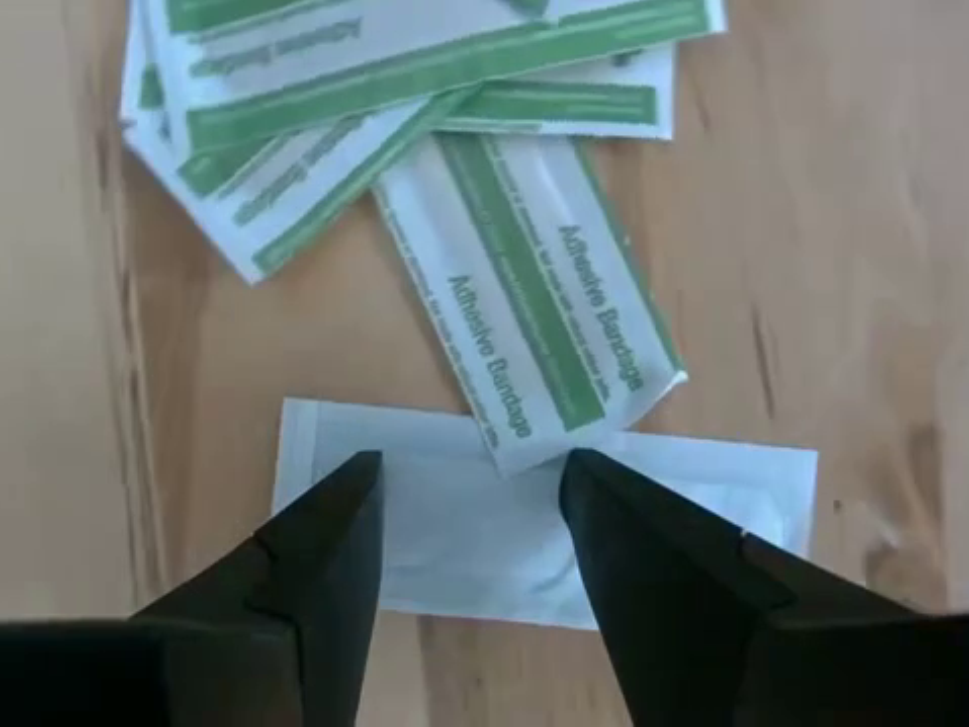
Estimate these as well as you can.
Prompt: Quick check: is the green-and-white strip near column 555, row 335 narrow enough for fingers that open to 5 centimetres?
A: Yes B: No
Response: A

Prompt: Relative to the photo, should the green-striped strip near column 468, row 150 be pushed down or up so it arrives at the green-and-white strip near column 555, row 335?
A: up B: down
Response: B

